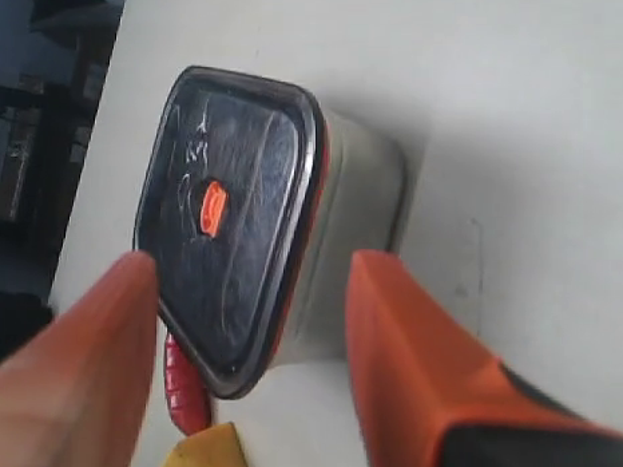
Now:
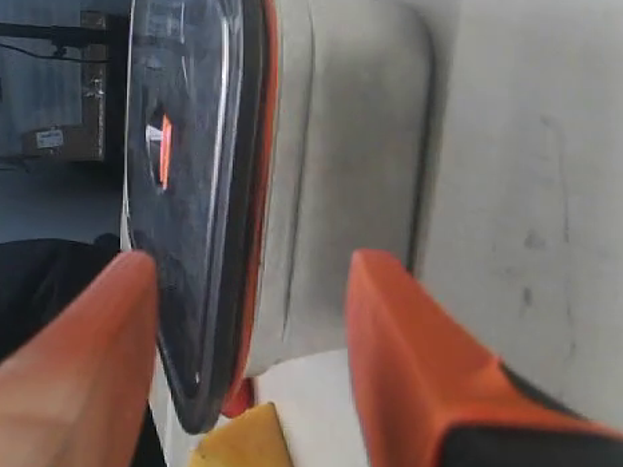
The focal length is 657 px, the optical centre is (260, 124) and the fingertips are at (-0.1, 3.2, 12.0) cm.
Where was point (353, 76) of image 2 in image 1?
[361, 180]
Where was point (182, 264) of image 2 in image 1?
[235, 284]
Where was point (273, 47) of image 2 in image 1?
[325, 155]
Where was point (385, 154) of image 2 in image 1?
[370, 232]
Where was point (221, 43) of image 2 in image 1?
[292, 148]
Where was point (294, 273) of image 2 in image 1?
[307, 301]
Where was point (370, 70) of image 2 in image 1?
[371, 178]
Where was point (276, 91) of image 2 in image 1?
[324, 182]
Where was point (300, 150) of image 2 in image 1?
[324, 221]
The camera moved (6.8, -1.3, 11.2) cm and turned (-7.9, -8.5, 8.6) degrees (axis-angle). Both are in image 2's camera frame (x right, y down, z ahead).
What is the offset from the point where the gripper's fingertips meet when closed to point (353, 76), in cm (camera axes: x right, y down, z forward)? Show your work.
In image 1: (361, 180)
Lens distortion: small
With the camera's turn undone = (361, 180) rotated by (7.9, 8.5, -8.6) degrees = (464, 66)
Disparity in x = 464 - 353 = 111 px
Pixels from centre = 464 - 260 = 204 px
Depth = (focal length * move right - pixels from centre * move ahead) / disparity = (657 * 6.8 - 204 * 11.2) / 111 = (4467.6 - 2284.8) / 111 = 2182.8 / 111 = 19.7 cm
Right of the camera = (x - centre x) * depth / focal length = (353 - 260) * 19.7 / 657 = 2.8 cm
Down from the camera = (y - centre y) * depth / focal length = (76 - 124) * 19.7 / 657 = -1.4 cm
From the fingertips = (right, down, depth) - fingertips = (2.8, -1.4, 19.7) - (-0.1, 3.2, 12.0) = (2.9, -4.6, 7.7) cm
Would the fingertips close on that exact spot? no
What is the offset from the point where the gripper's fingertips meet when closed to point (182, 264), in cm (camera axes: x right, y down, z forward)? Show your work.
In image 1: (235, 284)
Lens distortion: small
With the camera's turn undone = (235, 284) rotated by (7.9, 8.5, -8.6) degrees = (349, 186)
Disparity in x = 349 - 182 = 167 px
Pixels from centre = 349 - 260 = 89 px
Depth = (focal length * move right - pixels from centre * move ahead) / disparity = (657 * 6.8 - 89 * 11.2) / 167 = (4467.6 - 996.8) / 167 = 3470.8 / 167 = 20.8 cm
Right of the camera = (x - centre x) * depth / focal length = (182 - 260) * 20.8 / 657 = -2.5 cm
Down from the camera = (y - centre y) * depth / focal length = (264 - 124) * 20.8 / 657 = 4.4 cm
From the fingertips = (right, down, depth) - fingertips = (-2.5, 4.4, 20.8) - (-0.1, 3.2, 12.0) = (-2.4, 1.2, 8.8) cm
Would the fingertips close on that exact spot? no
